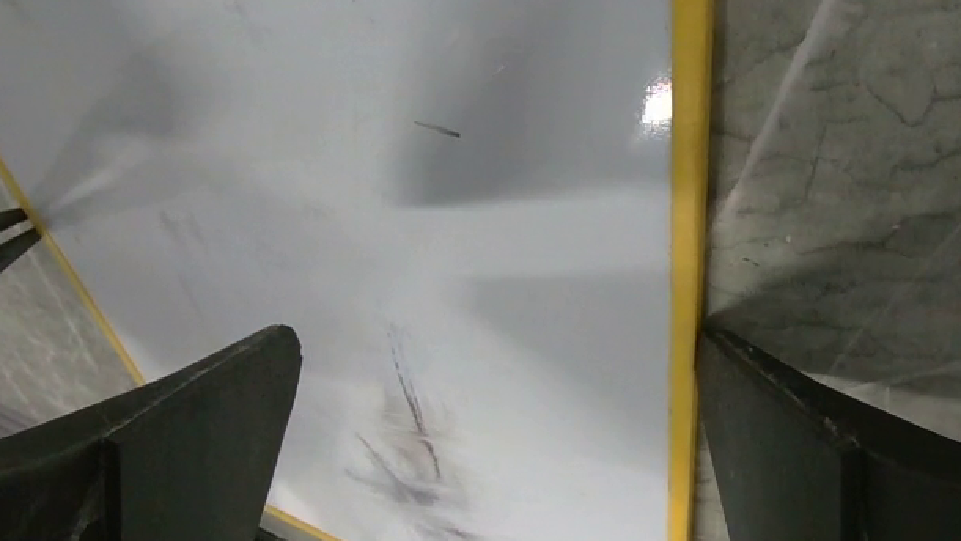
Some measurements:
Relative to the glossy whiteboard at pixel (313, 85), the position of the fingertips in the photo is lower.
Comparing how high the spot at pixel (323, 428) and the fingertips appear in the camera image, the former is lower.
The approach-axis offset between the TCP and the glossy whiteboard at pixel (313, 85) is 53mm.
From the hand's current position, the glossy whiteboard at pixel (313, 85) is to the left.
